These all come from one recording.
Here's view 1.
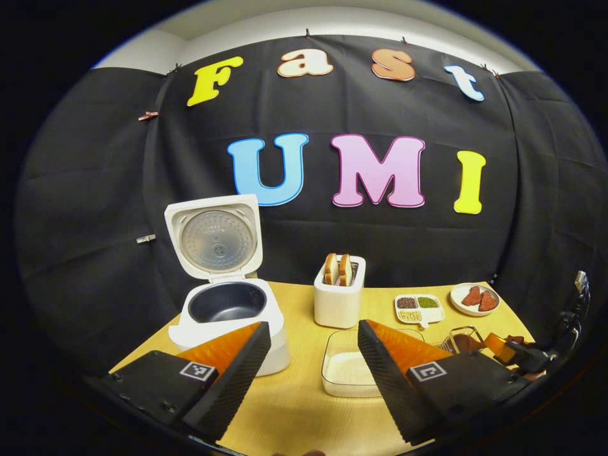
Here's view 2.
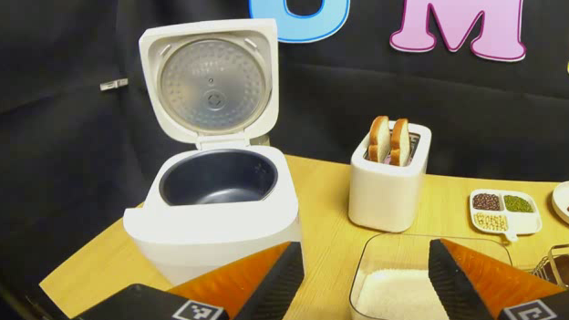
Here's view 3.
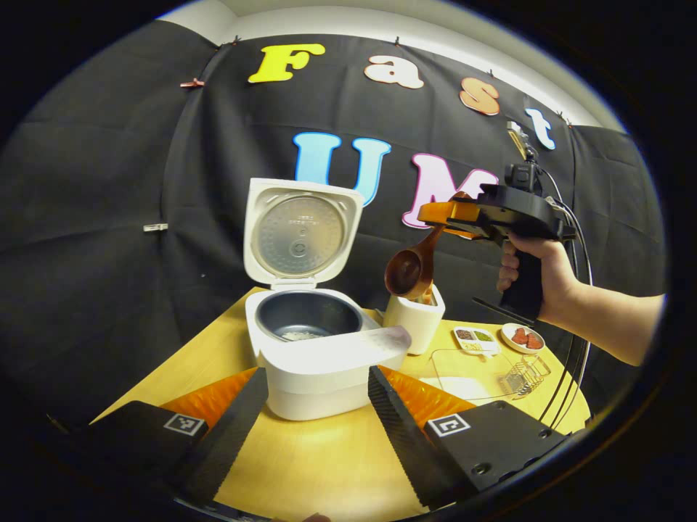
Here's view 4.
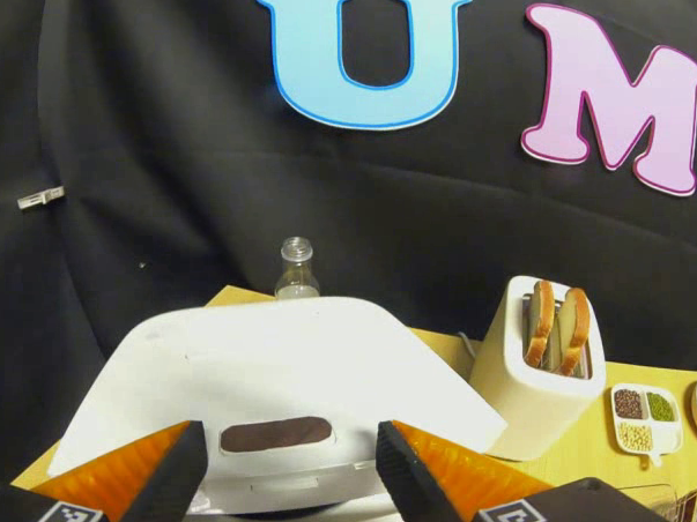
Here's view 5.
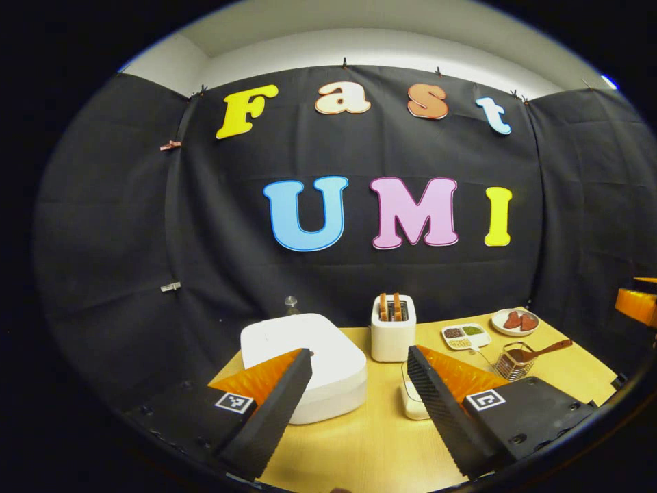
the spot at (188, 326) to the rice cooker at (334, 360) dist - 86.3 cm
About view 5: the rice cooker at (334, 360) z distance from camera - 35.5 cm
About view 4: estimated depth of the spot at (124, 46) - 49.5 cm
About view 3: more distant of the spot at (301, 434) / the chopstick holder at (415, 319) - the chopstick holder at (415, 319)
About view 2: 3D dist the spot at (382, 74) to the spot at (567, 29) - 51.1 cm
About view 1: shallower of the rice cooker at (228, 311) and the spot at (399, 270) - the rice cooker at (228, 311)
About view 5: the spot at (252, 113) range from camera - 79.8 cm
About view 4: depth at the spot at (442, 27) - 43.0 cm
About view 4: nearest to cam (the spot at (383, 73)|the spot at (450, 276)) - the spot at (383, 73)
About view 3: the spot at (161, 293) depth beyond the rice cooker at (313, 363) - 46.8 cm
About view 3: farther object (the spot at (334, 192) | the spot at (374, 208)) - the spot at (374, 208)
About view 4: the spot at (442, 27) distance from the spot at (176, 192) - 56.9 cm
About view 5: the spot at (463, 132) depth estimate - 64.7 cm
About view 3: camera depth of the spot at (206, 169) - 70.5 cm
